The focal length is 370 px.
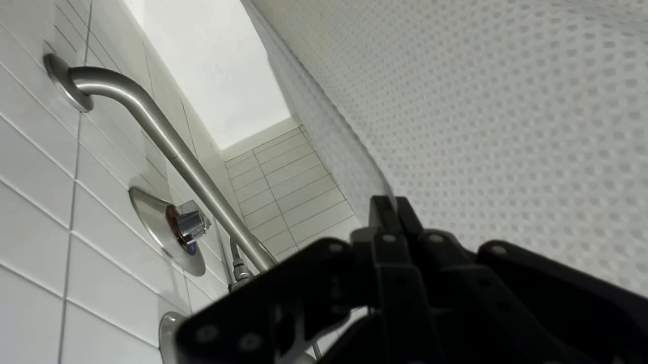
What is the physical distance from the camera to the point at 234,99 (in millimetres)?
1569

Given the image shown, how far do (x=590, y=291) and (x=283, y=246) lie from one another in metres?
1.205

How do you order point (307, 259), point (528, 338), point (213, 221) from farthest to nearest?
point (213, 221), point (307, 259), point (528, 338)

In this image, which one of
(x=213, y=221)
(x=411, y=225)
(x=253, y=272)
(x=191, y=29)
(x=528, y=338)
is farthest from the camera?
(x=191, y=29)

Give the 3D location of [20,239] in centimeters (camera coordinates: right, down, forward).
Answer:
(-23.6, 4.5, 28.9)

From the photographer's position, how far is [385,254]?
0.117 metres

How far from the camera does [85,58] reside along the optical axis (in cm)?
60.3

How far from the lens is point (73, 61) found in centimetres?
55.0

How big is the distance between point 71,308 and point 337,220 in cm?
103.2

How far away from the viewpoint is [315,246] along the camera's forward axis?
0.119 m

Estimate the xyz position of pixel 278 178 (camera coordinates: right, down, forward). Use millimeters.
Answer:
(-188, -13, 1507)

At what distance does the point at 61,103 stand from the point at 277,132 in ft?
4.153

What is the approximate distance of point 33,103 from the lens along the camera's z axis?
0.396 m

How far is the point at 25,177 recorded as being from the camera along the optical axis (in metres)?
0.328

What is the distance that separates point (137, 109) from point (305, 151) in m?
1.067

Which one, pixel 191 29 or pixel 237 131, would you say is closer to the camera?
pixel 191 29

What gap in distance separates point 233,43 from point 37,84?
3.599 ft

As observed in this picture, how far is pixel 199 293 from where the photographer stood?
0.598 meters

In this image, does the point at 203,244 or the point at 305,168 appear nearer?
the point at 203,244

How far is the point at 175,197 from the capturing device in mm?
699

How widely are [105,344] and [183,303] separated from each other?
19.6 centimetres

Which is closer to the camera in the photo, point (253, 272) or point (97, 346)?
point (97, 346)

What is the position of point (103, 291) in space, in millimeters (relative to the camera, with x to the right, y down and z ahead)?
(-215, 107, 360)
